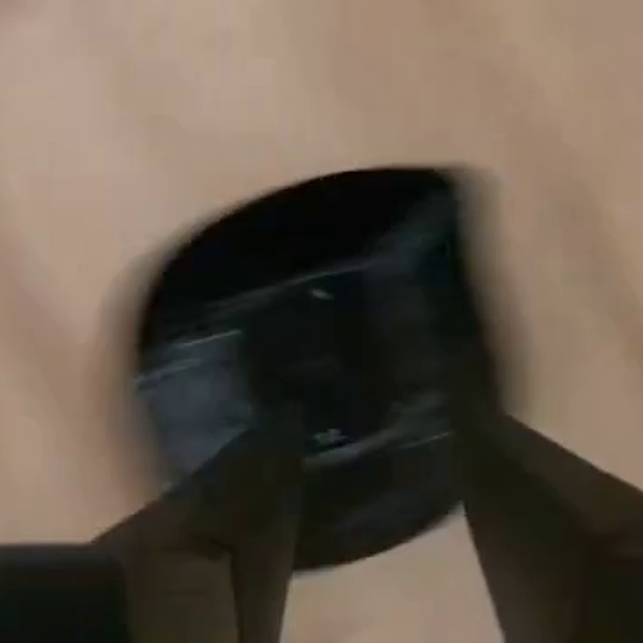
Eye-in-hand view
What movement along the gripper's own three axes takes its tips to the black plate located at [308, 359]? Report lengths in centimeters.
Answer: 1.5 cm to the left, then 0.3 cm up, then 2.1 cm forward
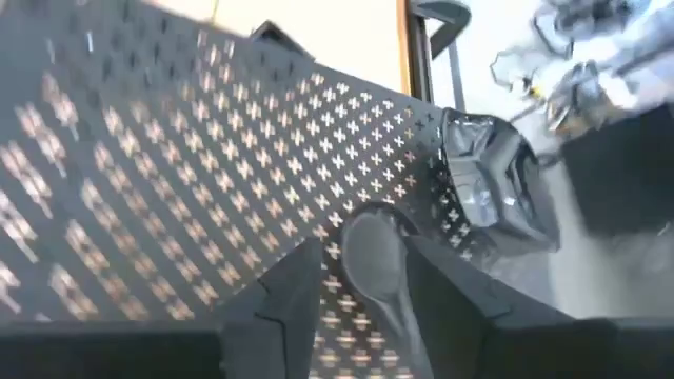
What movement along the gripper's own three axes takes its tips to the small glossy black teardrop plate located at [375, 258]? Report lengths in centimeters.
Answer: 1.0 cm to the right, then 3.6 cm down, then 5.4 cm forward
